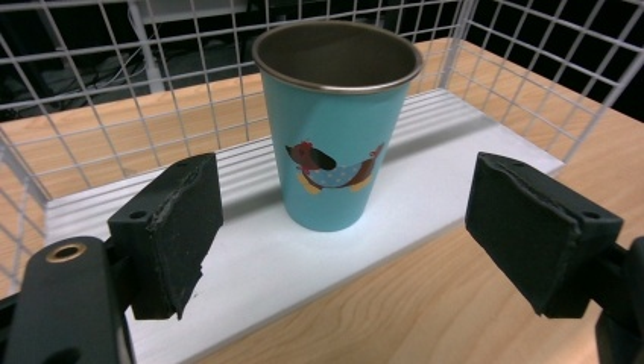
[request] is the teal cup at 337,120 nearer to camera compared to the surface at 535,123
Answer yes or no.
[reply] Yes
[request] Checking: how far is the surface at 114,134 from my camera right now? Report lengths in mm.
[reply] About 322 mm
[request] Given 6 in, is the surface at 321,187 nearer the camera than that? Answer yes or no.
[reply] No
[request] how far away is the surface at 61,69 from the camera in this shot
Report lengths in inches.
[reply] About 70.6 in
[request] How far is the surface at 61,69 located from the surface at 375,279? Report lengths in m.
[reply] About 2.256 m
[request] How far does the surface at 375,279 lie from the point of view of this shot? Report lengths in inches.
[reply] About 8.7 in
